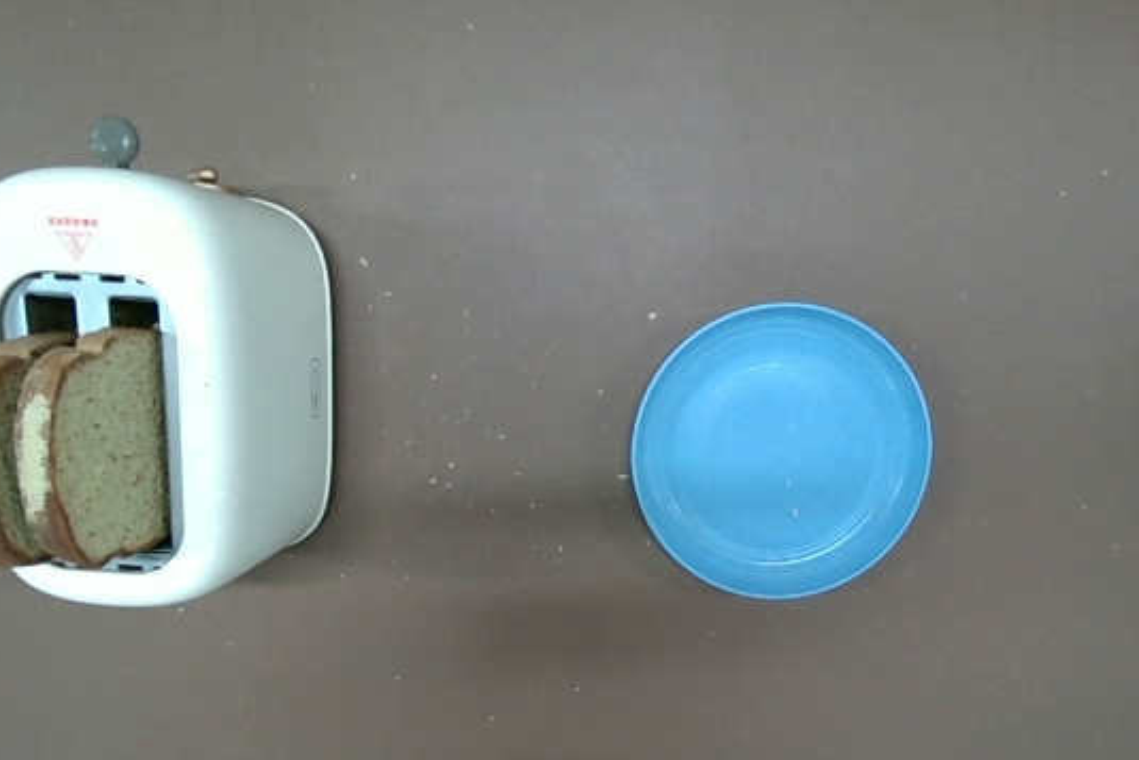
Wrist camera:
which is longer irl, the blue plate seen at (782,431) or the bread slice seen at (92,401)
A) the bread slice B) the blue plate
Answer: B) the blue plate
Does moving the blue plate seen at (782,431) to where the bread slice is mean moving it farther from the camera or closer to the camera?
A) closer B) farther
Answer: A) closer
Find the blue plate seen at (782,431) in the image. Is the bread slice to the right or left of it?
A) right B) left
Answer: B) left
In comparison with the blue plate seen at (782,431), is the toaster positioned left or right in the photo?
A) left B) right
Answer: A) left
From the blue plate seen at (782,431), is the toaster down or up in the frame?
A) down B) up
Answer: B) up
